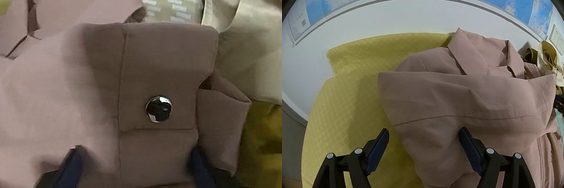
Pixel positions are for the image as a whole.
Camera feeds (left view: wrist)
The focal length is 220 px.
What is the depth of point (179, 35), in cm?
9.7
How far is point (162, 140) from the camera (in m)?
0.114
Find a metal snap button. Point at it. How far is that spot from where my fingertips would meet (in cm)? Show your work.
Where the fingertips would meet: pixel (135, 158), depth ≈ 12.9 cm
Metal snap button: pixel (159, 109), depth ≈ 10.8 cm
Ahead = object depth - fingertip depth = 10.8 - 12.9 = -2.1 cm
Right of the fingertips ≈ 1.2 cm
Down from the fingertips ≈ -3.1 cm
Straight-line distance = √(ahead² + right² + down²) = √((-2.1)² + 1.2² + (-3.1)²) = 3.9 cm
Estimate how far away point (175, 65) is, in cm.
10.2
